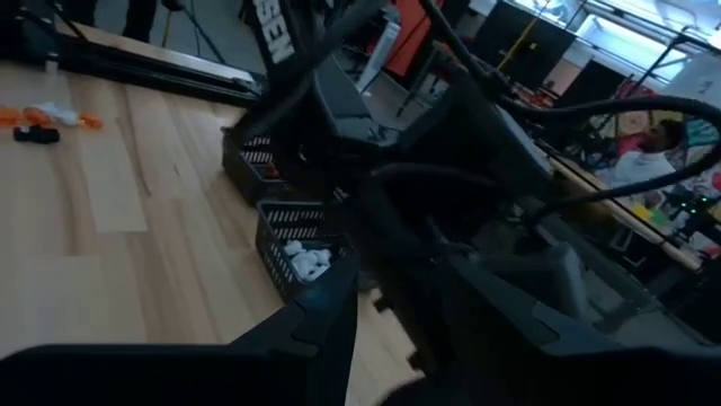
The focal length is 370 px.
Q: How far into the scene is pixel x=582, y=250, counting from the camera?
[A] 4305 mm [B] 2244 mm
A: B
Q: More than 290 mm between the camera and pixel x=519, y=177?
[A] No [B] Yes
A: A
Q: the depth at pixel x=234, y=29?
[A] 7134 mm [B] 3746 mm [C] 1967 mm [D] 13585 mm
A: B
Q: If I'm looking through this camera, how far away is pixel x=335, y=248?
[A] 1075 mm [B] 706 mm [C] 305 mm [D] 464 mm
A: D
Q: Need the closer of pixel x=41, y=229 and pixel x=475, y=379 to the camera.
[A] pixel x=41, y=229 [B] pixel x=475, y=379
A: B
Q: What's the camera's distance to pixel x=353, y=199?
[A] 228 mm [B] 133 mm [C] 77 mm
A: A
